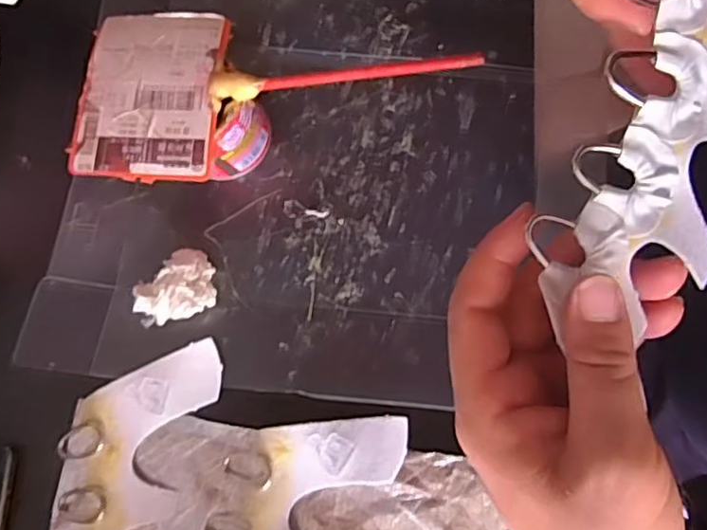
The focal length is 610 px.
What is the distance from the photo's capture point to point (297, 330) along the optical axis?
1.322 ft

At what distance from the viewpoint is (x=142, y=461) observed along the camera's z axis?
1.341 ft

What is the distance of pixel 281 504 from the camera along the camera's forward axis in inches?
15.17

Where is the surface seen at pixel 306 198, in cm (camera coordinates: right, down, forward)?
(-3.0, -4.5, 41.4)

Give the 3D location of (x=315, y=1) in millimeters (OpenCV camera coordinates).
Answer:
(-27, -187, 425)

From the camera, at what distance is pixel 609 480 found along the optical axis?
0.167 meters

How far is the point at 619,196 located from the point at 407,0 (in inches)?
11.19

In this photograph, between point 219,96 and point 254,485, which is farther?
point 254,485

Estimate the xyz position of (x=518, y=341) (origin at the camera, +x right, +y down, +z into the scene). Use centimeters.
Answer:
(5.8, 2.6, 21.1)

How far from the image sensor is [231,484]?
1.313ft

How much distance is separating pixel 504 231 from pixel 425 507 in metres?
0.234

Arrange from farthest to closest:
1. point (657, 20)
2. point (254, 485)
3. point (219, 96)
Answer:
point (254, 485) > point (219, 96) > point (657, 20)

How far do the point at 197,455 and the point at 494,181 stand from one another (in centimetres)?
25.4

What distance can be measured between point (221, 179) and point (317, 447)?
183 mm

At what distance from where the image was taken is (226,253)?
16.39 inches

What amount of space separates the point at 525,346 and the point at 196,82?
24.6cm

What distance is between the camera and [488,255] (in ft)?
0.669

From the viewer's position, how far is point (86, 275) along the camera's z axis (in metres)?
0.426

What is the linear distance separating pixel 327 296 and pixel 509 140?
160 millimetres

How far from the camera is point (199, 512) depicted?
40.1 cm

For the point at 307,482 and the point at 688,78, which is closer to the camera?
the point at 688,78

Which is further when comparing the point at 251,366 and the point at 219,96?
the point at 251,366

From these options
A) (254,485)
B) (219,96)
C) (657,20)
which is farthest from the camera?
(254,485)
